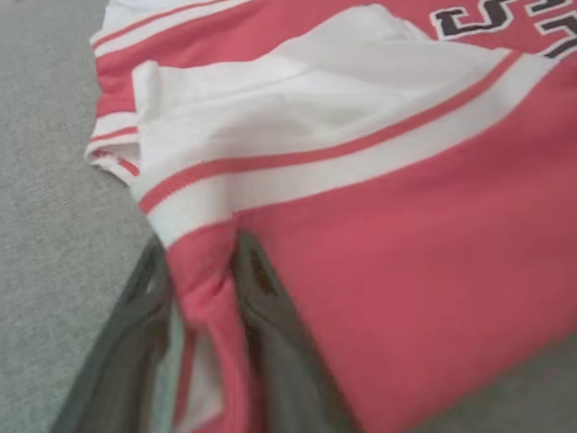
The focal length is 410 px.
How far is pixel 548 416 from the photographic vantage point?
111mm

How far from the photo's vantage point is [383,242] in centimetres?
11.9

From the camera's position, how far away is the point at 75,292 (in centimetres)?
12.1

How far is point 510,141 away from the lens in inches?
5.52

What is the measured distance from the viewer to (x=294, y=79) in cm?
15.7

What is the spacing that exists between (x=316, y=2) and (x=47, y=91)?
0.456 feet

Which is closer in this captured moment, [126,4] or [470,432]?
[470,432]

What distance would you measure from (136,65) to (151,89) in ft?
0.086

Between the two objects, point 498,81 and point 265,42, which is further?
point 265,42

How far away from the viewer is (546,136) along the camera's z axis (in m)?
0.142

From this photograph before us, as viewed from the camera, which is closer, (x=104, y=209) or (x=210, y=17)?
(x=104, y=209)

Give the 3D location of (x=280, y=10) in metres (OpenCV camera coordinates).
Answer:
(-0.004, -0.099, 0.196)

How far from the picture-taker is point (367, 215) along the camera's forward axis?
0.407ft

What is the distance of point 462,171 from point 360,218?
3.7cm

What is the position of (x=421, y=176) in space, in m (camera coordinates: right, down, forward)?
(0.039, -0.012, 0.134)

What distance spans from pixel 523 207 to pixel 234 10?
5.84 inches

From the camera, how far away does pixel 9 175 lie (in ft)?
0.491
